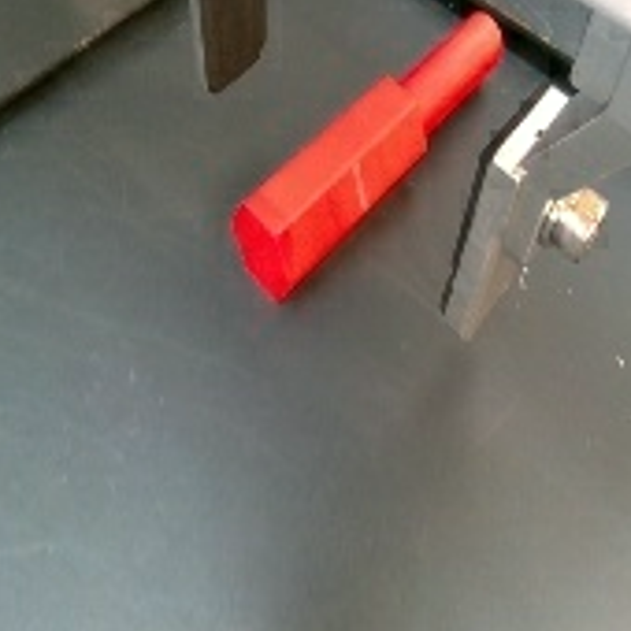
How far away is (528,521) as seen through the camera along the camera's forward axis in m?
0.13

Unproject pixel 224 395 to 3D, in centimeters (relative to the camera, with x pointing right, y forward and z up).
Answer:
(-2.2, 14.0, -1.4)

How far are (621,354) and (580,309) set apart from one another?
0.042 ft

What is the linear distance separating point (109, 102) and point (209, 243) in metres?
0.06

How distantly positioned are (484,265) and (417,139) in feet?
0.18

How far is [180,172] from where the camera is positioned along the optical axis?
0.17 m

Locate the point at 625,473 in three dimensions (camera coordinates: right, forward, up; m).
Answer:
(0.071, 0.136, -0.027)

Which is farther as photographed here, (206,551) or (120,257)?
(120,257)

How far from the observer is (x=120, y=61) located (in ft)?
0.64

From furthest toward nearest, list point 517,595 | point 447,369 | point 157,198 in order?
point 157,198
point 447,369
point 517,595

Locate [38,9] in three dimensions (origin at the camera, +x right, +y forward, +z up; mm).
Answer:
(-87, 177, 73)

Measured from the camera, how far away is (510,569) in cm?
12.5

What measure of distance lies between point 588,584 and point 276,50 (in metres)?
0.15

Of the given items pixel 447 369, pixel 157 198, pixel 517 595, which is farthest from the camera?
pixel 157 198

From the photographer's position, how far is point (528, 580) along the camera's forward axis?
4.89 inches

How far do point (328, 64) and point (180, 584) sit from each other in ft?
0.44

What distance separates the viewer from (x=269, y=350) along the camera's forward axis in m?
0.15

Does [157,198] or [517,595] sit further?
[157,198]

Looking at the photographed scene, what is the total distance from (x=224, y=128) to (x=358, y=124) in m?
0.05

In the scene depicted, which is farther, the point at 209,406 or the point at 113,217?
the point at 113,217

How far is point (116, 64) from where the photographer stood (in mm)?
193

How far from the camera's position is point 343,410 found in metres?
0.14

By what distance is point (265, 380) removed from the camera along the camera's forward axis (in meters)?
0.14
